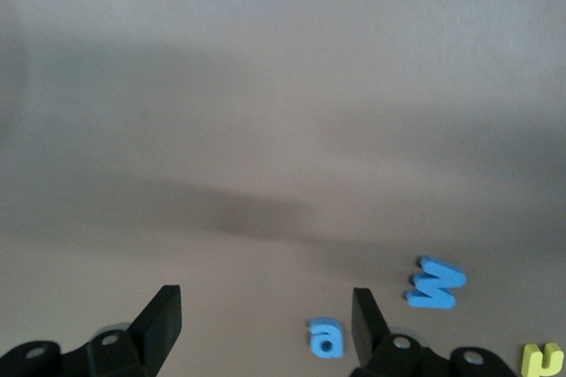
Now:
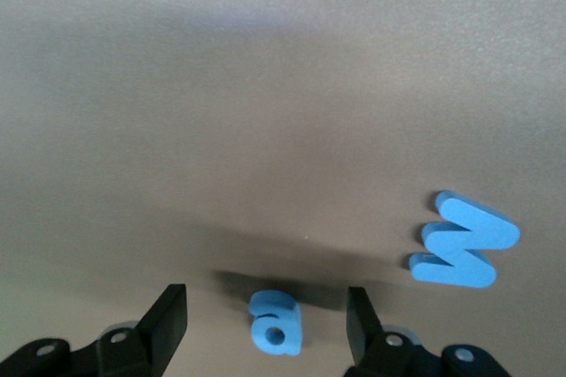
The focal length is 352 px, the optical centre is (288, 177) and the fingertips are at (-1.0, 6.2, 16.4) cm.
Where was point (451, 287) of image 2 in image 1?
[432, 309]
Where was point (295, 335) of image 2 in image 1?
[339, 345]
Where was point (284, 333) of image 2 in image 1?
[332, 344]
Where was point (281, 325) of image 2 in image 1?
[331, 339]
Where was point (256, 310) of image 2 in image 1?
[315, 330]
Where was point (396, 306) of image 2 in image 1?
[400, 322]
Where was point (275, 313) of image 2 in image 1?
[327, 332]
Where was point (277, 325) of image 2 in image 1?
[328, 339]
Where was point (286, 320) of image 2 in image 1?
[334, 336]
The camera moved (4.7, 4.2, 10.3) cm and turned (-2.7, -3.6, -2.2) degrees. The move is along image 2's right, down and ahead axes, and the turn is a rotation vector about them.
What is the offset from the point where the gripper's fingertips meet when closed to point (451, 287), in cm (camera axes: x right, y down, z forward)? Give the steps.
Same point in image 1: (432, 309)
Lens distortion: small, but there's too little parallax to triangulate reliably
Estimated depth ≈ 14.9 cm
Right of the camera = (x − centre x) × depth ÷ focal length = (451 − 288) × 14.9 ÷ 352 = 6.9 cm
Down from the camera = (y − centre y) × depth ÷ focal length = (287 − 177) × 14.9 ÷ 352 = 4.7 cm
Offset = (right, down, depth) − fingertips = (6.9, 4.7, 14.9) − (-1.0, 6.2, 16.4) = (7.9, -1.5, -1.5) cm
Between the fingers? no
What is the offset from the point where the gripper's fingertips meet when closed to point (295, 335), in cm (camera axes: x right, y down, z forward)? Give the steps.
Same point in image 1: (339, 345)
Lens distortion: small
Corrected for the turn = (339, 345) rotated by (2.7, 3.6, 2.2) degrees = (354, 329)
Disparity in x = 354 − 295 = 59 px
Pixels from centre = 354 − 288 = 66 px
Depth = (focal length × move right − pixels from centre × move ahead) ÷ disparity = (352 × 4.7 − 66 × 10.3) ÷ 59 = (1654.4 − 679.8) ÷ 59 = 974.6 ÷ 59 = 16.5 cm
Right of the camera = (x − centre x) × depth ÷ focal length = (295 − 288) × 16.5 ÷ 352 = 0.3 cm
Down from the camera = (y − centre y) × depth ÷ focal length = (335 − 177) × 16.5 ÷ 352 = 7.4 cm
Offset = (right, down, depth) − fingertips = (0.3, 7.4, 16.5) − (-1.0, 6.2, 16.4) = (1.3, 1.2, 0.1) cm
Between the fingers? maybe
